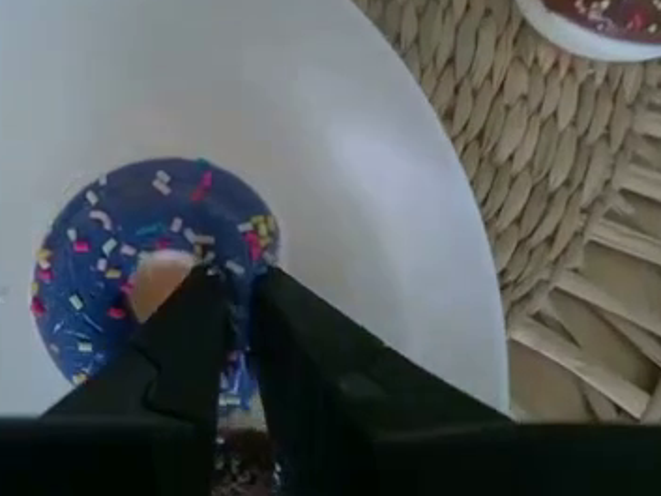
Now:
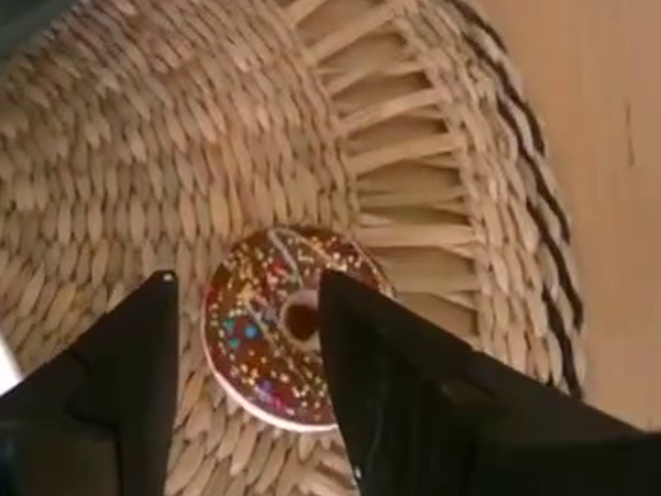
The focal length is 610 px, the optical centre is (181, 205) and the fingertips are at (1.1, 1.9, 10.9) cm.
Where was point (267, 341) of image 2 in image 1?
out of view
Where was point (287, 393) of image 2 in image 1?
[648, 7]
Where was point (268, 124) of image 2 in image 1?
out of view
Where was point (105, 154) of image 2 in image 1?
out of view
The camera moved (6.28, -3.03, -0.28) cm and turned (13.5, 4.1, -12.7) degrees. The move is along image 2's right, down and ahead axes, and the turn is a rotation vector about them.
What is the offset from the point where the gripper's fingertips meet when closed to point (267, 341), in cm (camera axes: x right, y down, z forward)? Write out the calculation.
In image 1: out of view, so can't triangulate
Estimated depth: about 14.4 cm
Right of the camera = (x - centre x) * depth / focal length = (267 - 181) * 14.4 / 610 = 2.0 cm
Down from the camera = (y - centre y) * depth / focal length = (341 - 205) * 14.4 / 610 = 3.2 cm
Offset = (right, down, depth) - fingertips = (2.0, 3.2, 14.4) - (1.1, 1.9, 10.9) = (0.9, 1.3, 3.5) cm
Between the fingers? no
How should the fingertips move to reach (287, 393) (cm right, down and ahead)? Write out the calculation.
In image 1: (648, 7)
Lens distortion: small
Without the rotation = (648, 7) rotated by (-13.5, -4.1, 12.7) degrees = (585, 255)
Disparity in x = 585 - 287 = 298 px
Pixels from centre = 585 - 181 = 404 px
Depth = (focal length * move right - pixels from centre * move ahead) / disparity = (610 * 6.28 - 404 * (-0.28)) / 298 = (3830.8 - (-113.12)) / 298 = 3943.92 / 298 = 13.2 cm
Right of the camera = (x - centre x) * depth / focal length = (287 - 181) * 13.2 / 610 = 2.3 cm
Down from the camera = (y - centre y) * depth / focal length = (393 - 205) * 13.2 / 610 = 4.1 cm
Offset = (right, down, depth) - fingertips = (2.3, 4.1, 13.2) - (1.1, 1.9, 10.9) = (1.2, 2.2, 2.3) cm
Between the fingers? no
